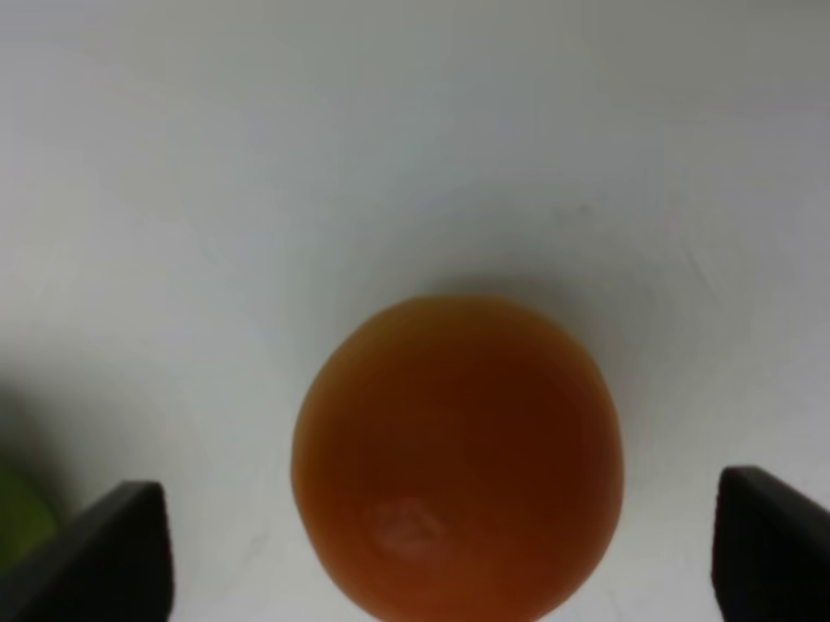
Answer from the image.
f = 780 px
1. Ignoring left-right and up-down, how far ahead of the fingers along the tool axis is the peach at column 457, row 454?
0.021 meters
